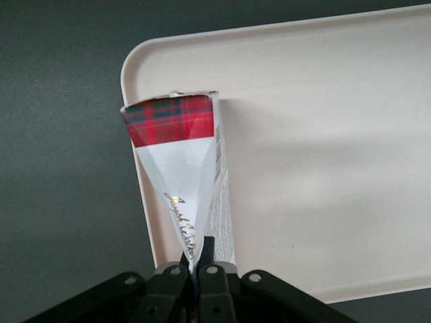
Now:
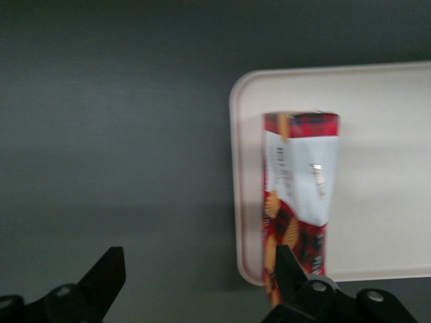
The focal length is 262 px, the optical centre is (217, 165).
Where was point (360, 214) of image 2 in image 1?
[313, 221]
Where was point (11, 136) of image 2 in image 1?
out of view
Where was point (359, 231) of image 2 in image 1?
[316, 242]
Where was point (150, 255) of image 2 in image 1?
[45, 304]
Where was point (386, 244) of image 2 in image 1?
[352, 255]
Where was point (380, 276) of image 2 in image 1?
[350, 298]
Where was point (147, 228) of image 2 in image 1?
[35, 268]
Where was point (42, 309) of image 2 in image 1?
on the gripper
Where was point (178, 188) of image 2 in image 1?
[69, 211]
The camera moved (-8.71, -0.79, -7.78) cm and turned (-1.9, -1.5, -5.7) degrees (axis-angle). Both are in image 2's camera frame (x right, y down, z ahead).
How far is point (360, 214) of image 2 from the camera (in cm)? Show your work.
Match in image 1: (313, 221)
Lens distortion: small
Without the rotation = (313, 221) rotated by (1.9, 1.5, 5.7) degrees = (314, 222)
Shift in x = 314 - 360 = -46 px
Pixels from centre = 314 - 217 = 97 px
Depth = (focal length * move right - pixels from centre * move ahead) / shift = (262 * (-8.71) - 97 * (-7.78)) / (-46) = (-2282.02 - (-754.66)) / (-46) = -1527.36 / (-46) = 33.2 cm
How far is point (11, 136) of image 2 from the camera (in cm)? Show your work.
Match in image 1: out of view, so can't triangulate
Depth by eye ≈ 31.4 cm
